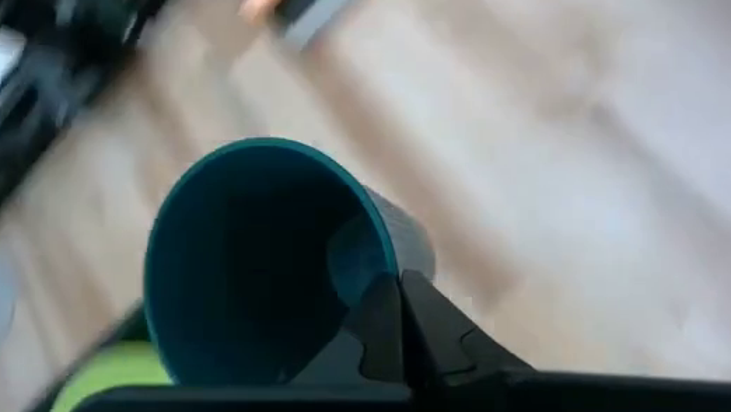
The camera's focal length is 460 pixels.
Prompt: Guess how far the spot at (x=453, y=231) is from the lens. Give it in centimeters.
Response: About 29.0 centimeters

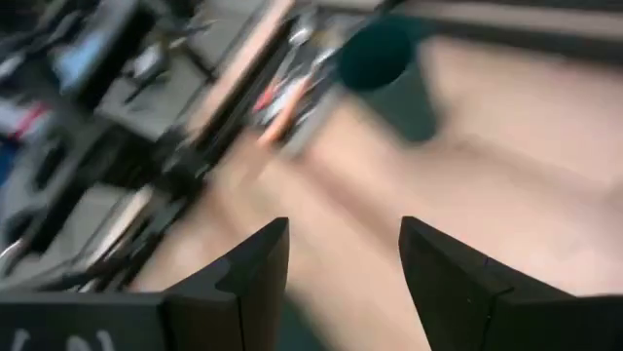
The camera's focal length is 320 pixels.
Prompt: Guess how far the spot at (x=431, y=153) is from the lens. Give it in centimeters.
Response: About 30.9 centimeters

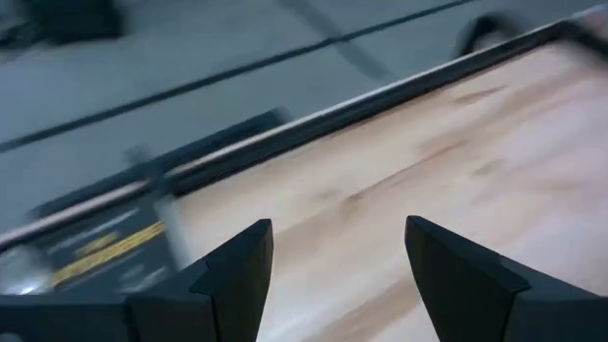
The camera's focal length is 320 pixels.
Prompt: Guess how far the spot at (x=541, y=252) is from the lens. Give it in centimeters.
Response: About 32.3 centimeters

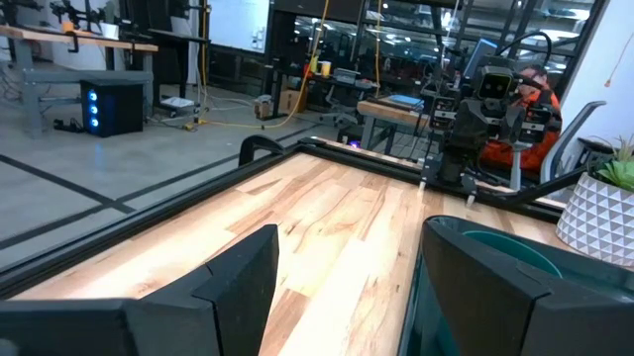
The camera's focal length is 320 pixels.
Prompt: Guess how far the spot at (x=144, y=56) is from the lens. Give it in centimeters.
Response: About 320.3 centimeters

